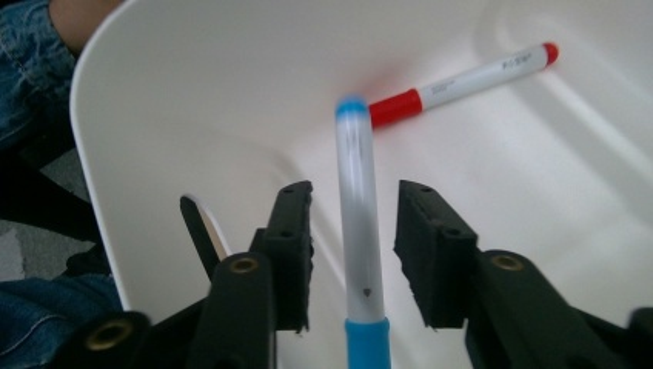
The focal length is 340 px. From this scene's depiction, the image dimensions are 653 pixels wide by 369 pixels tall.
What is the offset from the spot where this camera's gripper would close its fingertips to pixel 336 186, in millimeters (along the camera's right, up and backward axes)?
(-2, 5, -109)

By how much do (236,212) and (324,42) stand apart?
0.334 ft

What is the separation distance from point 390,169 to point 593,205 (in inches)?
4.64

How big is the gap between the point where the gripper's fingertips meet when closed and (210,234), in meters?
0.07

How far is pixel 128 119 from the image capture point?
0.13 meters

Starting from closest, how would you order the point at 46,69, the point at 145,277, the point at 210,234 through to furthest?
the point at 145,277, the point at 210,234, the point at 46,69

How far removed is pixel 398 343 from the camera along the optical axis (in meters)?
0.20

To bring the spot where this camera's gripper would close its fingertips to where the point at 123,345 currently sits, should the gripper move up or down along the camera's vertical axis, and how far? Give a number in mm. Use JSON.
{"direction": "down", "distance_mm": 19}

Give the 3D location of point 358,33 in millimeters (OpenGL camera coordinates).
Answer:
(17, 81, -179)

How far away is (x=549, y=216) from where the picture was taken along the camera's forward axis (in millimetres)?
195

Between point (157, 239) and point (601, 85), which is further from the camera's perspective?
point (601, 85)

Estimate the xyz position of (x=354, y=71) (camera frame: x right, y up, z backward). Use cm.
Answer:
(1.7, 6.8, -20.0)

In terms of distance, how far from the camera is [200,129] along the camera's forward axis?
165 millimetres

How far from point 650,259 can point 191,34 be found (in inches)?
10.12

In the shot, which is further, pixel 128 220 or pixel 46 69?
pixel 46 69

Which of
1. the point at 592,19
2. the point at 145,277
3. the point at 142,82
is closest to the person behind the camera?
the point at 145,277

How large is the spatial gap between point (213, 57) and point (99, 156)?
64 millimetres

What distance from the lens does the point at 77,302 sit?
26.9 centimetres

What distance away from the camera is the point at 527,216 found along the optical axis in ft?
0.65

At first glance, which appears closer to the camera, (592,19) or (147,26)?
(147,26)

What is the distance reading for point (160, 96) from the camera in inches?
5.37

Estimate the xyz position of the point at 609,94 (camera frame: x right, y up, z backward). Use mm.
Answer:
(170, 54, -200)

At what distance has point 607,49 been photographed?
0.20 meters

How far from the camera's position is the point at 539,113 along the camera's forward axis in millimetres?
211

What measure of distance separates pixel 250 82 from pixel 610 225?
0.706 feet

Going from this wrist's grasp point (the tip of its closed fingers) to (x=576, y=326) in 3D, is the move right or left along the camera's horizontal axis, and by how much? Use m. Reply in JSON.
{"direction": "right", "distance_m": 0.031}
